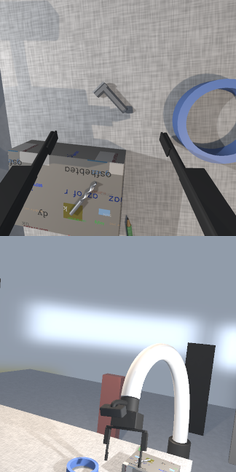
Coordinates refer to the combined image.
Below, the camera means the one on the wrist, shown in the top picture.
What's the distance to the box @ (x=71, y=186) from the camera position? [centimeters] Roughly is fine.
Approx. 18 centimeters.

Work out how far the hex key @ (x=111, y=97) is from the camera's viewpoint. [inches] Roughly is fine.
Approx. 8 inches.

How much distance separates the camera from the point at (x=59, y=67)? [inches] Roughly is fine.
Approx. 8 inches.

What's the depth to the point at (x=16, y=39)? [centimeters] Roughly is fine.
Approx. 21 centimeters.

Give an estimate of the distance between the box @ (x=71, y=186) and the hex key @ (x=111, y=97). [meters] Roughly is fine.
Approx. 0.12 meters.

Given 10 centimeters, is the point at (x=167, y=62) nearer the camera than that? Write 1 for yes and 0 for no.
0

